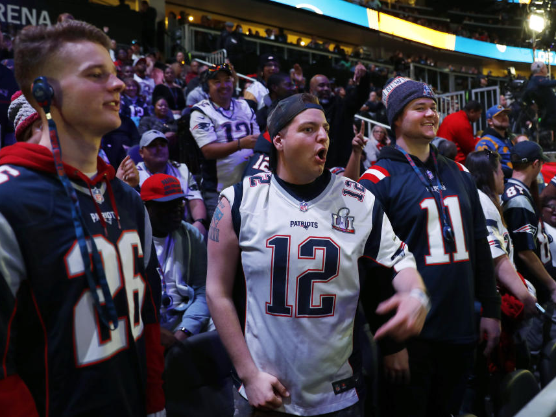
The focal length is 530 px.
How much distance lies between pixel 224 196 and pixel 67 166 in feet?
2.34

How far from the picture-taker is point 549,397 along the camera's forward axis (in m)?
1.22

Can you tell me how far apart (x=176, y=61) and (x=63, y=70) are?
437 inches

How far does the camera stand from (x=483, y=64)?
1110 inches

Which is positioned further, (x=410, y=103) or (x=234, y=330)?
(x=410, y=103)

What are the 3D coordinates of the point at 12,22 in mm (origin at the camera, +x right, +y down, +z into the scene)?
(-5441, -3818, 10883)

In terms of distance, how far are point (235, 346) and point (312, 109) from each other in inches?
37.8

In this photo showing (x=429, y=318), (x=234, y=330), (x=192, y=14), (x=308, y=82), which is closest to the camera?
(x=234, y=330)

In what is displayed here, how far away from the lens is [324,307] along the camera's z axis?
190 centimetres

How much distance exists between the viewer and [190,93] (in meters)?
7.56

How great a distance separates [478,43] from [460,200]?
26.9m

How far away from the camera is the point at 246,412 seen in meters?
1.91

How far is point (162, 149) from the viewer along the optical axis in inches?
174

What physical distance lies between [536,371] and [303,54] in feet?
48.2

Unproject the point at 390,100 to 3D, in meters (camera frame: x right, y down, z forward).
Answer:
(0.59, -0.57, 2.80)

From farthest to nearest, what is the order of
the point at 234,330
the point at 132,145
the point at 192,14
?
the point at 192,14 > the point at 132,145 > the point at 234,330

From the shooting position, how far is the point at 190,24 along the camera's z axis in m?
14.7

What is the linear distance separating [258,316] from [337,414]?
1.44 ft

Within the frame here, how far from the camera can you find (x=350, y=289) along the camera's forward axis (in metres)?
1.95

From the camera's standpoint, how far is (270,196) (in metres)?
2.04

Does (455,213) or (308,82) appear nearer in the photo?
(455,213)

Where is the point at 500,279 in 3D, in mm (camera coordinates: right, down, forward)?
(1312, 417, 3162)
